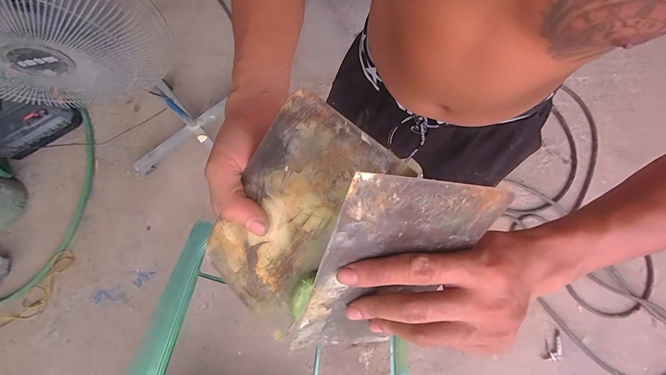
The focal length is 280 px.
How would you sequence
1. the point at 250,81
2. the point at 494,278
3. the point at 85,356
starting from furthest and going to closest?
the point at 85,356
the point at 250,81
the point at 494,278

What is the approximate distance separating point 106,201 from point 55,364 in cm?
67.9

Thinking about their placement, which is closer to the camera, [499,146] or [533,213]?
[499,146]

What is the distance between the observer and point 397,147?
1.761ft

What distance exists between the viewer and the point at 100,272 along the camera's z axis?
1.21m

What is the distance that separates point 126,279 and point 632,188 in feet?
5.15

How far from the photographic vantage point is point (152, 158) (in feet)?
4.12

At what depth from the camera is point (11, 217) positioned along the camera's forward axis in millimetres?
1446

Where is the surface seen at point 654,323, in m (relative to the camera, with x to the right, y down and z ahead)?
(1.380, 0.586, 1.207)

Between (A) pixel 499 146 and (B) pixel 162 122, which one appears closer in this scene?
(A) pixel 499 146

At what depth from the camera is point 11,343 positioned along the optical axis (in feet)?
3.75

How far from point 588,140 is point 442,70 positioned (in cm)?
150.7

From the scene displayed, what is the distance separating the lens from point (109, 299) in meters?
1.21

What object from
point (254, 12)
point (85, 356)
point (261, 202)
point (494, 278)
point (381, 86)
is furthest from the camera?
point (85, 356)

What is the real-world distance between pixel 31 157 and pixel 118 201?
57.3 centimetres

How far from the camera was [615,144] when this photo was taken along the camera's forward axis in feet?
4.48

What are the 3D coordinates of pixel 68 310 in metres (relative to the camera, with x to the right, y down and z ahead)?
(-1.114, 0.519, 1.181)

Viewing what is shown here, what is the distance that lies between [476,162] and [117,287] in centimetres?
146.2

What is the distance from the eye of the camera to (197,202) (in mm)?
1302

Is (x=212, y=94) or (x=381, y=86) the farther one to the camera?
(x=212, y=94)

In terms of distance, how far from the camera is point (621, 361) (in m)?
1.19

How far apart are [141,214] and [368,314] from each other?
138.2cm

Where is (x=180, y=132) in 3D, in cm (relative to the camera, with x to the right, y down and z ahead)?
(-69.9, -25.2, 128.6)
